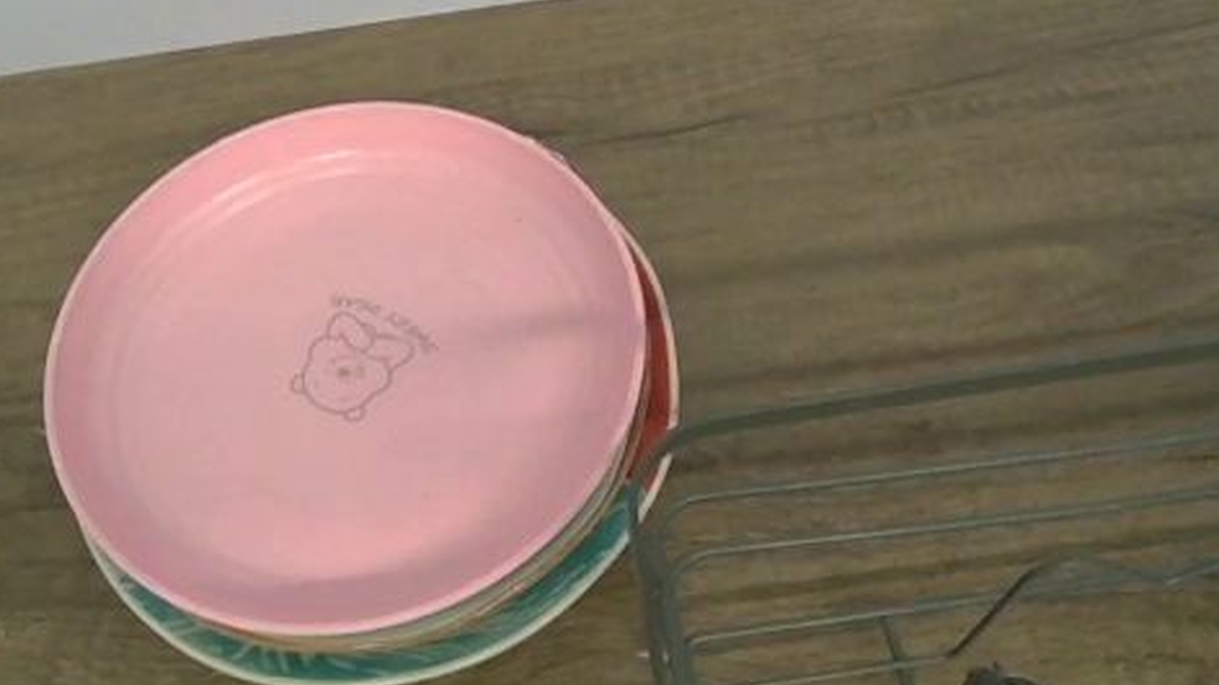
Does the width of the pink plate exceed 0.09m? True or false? True
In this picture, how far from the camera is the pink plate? 0.355m
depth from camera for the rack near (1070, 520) 0.326m
